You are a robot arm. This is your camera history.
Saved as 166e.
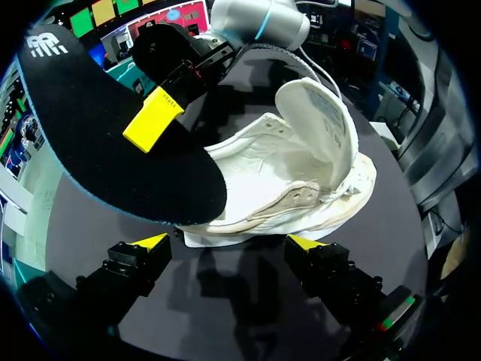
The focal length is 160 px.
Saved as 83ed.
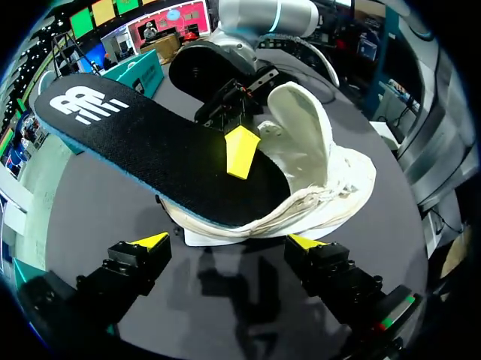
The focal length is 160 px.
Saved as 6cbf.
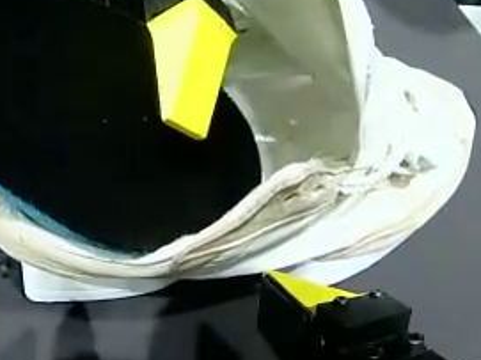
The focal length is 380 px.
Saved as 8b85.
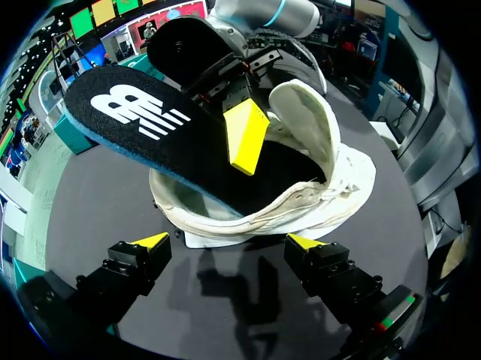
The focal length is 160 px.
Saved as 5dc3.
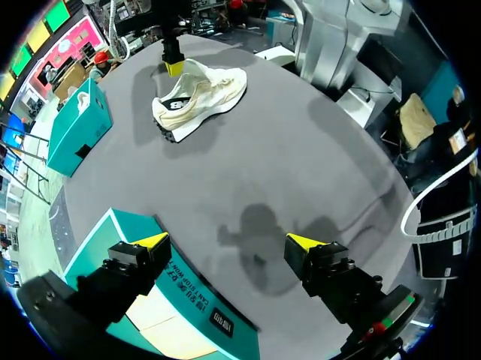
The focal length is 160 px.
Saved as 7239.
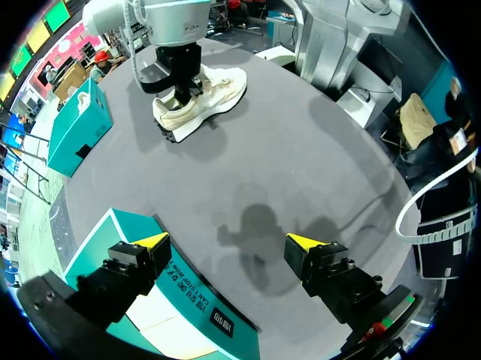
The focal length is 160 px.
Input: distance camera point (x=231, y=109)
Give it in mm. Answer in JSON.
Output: {"estimate_mm": 403}
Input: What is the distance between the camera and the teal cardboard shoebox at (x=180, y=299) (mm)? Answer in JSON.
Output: {"estimate_mm": 173}
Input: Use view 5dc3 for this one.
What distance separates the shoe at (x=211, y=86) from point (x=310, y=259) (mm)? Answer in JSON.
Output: {"estimate_mm": 370}
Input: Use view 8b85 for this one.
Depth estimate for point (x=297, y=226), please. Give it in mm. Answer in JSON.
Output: {"estimate_mm": 140}
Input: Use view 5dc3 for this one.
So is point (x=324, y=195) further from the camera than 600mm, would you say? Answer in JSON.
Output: {"estimate": false}
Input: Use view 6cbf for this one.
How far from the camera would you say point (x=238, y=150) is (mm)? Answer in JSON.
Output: {"estimate_mm": 150}
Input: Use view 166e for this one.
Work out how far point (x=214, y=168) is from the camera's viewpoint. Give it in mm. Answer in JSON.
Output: {"estimate_mm": 133}
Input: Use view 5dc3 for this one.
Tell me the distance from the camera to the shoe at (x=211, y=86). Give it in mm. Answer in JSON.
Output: {"estimate_mm": 317}
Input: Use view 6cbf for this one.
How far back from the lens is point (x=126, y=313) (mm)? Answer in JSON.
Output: {"estimate_mm": 182}
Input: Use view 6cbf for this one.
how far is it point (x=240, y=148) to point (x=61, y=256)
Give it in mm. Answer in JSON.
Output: {"estimate_mm": 80}
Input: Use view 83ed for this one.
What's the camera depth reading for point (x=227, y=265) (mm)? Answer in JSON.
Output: {"estimate_mm": 173}
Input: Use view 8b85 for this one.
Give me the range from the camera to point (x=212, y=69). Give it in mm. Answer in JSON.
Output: {"estimate_mm": 118}
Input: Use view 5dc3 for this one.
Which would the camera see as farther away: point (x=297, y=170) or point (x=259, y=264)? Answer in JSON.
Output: {"estimate": "point (x=297, y=170)"}
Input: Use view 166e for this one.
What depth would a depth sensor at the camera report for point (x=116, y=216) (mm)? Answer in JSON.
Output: {"estimate_mm": 215}
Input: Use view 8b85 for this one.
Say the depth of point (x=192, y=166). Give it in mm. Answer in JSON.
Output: {"estimate_mm": 75}
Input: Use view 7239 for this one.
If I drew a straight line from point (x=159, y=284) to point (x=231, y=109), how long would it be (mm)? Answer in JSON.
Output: {"estimate_mm": 421}
